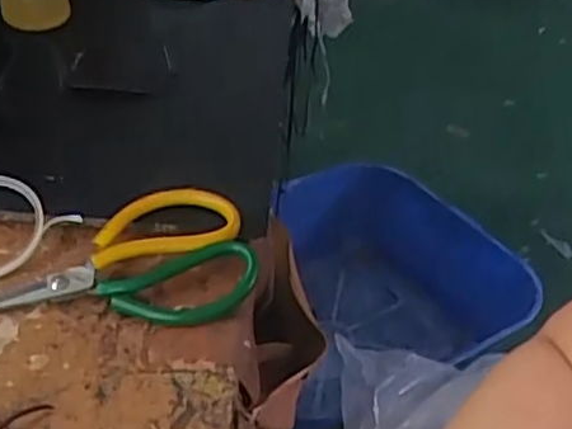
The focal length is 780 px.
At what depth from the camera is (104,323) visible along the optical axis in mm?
479

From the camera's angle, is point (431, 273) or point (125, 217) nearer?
point (125, 217)

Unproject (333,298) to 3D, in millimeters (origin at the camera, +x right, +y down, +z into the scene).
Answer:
(89, 159, 1465)

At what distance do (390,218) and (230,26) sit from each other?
765 mm

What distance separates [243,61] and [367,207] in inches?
25.21

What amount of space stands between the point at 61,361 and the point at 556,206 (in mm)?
1427

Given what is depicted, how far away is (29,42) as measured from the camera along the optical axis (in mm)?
728

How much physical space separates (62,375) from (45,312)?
0.172ft

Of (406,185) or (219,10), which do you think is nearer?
(219,10)

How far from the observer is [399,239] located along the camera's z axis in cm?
151.4

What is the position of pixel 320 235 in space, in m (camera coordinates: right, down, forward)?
(0.065, 0.040, 1.465)

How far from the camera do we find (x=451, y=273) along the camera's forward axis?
4.841 feet

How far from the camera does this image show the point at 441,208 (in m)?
1.51

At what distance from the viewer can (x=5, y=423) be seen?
412 mm

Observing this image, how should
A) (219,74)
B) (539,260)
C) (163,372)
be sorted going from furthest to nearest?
(539,260) > (219,74) > (163,372)

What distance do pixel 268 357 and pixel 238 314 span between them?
140 millimetres

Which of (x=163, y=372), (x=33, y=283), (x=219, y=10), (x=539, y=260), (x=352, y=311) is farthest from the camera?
(x=539, y=260)

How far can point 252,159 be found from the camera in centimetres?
119.7

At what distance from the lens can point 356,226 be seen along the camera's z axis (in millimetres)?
1496

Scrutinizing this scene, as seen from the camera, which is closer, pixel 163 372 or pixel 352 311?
pixel 163 372

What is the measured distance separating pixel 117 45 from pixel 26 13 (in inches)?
4.23

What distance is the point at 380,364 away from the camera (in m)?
1.06

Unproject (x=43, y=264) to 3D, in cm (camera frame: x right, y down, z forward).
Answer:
(-16.2, 3.4, 51.8)
